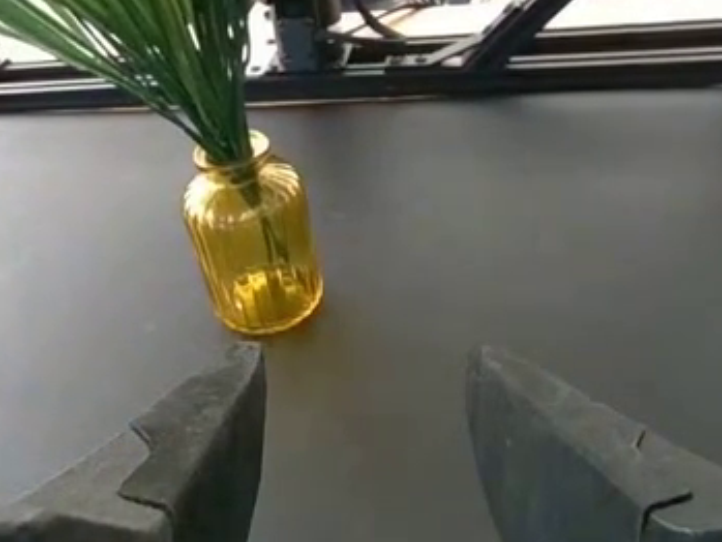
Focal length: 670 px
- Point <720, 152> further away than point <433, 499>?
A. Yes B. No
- A.
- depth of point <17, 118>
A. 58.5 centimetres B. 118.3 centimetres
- A.
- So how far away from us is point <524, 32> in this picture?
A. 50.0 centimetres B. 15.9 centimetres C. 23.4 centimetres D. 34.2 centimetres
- A.
